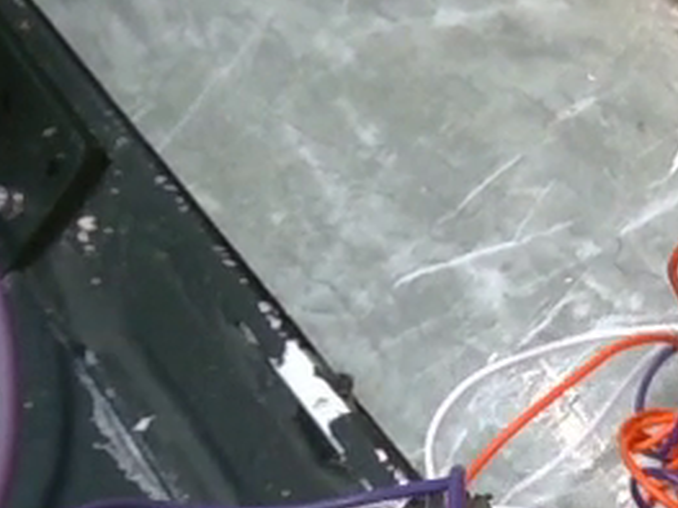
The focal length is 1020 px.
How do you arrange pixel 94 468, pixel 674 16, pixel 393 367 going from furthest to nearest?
pixel 94 468 → pixel 393 367 → pixel 674 16

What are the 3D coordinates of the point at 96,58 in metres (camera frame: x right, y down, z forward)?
(-0.082, -0.066, 0.380)

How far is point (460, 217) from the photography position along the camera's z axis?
0.904ft

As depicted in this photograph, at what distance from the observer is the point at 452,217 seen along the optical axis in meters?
0.277

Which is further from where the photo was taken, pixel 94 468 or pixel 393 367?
pixel 94 468

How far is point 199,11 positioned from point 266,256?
9.3 cm

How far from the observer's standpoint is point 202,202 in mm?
333

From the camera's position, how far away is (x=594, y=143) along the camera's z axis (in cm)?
25.8

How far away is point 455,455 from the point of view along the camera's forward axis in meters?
0.258

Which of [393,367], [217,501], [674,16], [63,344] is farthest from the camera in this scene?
[63,344]

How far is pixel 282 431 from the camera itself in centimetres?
29.1

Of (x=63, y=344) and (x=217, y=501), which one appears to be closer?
(x=217, y=501)

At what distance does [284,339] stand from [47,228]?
108 mm

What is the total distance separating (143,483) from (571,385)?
140 millimetres

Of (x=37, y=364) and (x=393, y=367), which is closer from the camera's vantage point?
(x=393, y=367)

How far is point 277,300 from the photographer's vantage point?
0.305 meters

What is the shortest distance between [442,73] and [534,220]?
55 mm

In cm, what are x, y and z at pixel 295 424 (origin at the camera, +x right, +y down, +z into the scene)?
(-1.2, 4.9, 28.9)

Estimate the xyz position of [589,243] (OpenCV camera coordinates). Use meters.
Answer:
(0.063, -0.003, 0.251)

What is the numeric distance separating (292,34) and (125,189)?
0.077 metres

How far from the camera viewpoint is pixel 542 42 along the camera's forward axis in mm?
274

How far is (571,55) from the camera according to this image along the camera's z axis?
0.879ft
